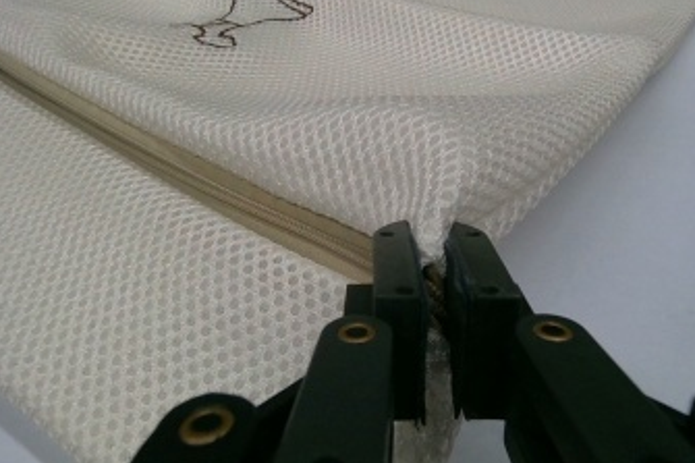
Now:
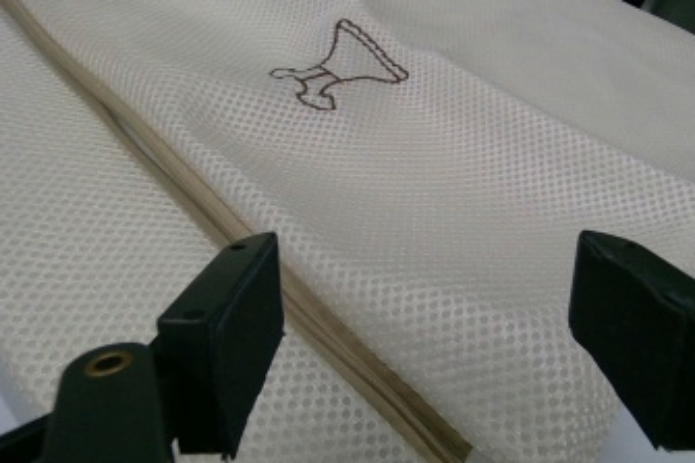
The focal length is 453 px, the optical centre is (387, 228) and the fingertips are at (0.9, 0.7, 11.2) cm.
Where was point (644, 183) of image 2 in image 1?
[557, 44]
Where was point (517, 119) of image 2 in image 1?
[425, 19]
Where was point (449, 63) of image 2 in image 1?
out of view
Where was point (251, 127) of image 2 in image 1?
[138, 57]
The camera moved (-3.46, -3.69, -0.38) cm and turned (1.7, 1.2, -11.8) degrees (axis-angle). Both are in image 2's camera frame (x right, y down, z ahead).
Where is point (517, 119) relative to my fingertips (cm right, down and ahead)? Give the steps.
Same point in image 1: (425, 19)
Lens distortion: small
Corrected for the turn = (425, 19) rotated by (-1.7, -1.2, 11.8) degrees = (455, 46)
Shift in y = 46 - 119 = -73 px
Pixels from centre = 46 - 228 = -182 px
Depth = (focal length · move down - pixels from centre · move ahead) / shift = (453 · (-3.69) - (-182) · (-0.38)) / (-73) = (-1671.57 - 69.16) / (-73) = -1740.73 / (-73) = 23.8 cm
Right of the camera = (x - centre x) · depth / focal length = (517 - 387) · 23.8 / 453 = 6.8 cm
Down from the camera = (y - centre y) · depth / focal length = (119 - 228) · 23.8 / 453 = -5.7 cm
Offset = (right, down, depth) - fingertips = (6.8, -5.7, 23.8) - (0.9, 0.7, 11.2) = (5.9, -6.4, 12.6) cm
Between the fingers? no
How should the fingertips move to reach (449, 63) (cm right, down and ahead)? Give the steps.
Same point in image 1: out of view, so can't triangulate
Depth ≈ 26.8 cm
Right of the camera = (x - centre x) · depth / focal length = (449 - 387) · 26.8 / 453 = 3.7 cm
Down from the camera = (y - centre y) · depth / focal length = (63 - 228) · 26.8 / 453 = -9.8 cm
Offset = (right, down, depth) - fingertips = (3.7, -9.8, 26.8) - (0.9, 0.7, 11.2) = (2.8, -10.5, 15.6) cm
Between the fingers? no
